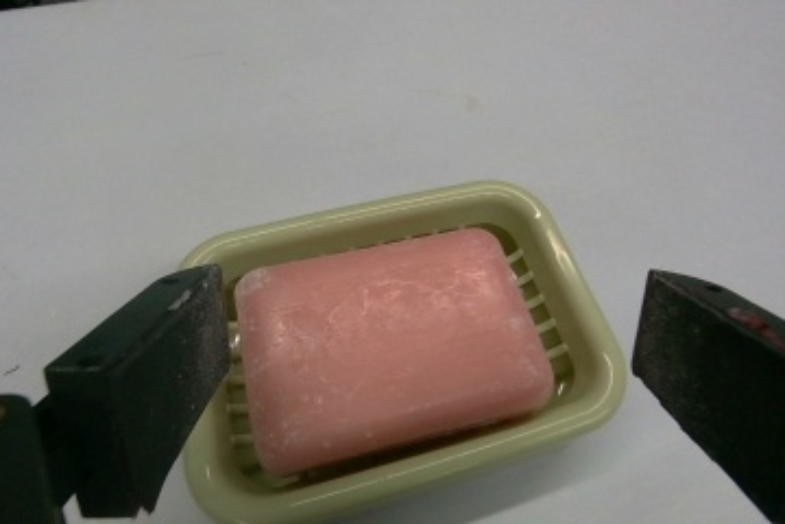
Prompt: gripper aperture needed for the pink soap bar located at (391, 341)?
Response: Close to 5 centimeters.

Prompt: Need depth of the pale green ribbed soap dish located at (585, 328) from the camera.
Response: The pale green ribbed soap dish located at (585, 328) sits about 14 centimeters away.

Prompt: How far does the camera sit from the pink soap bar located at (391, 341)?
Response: 12 centimeters or so.

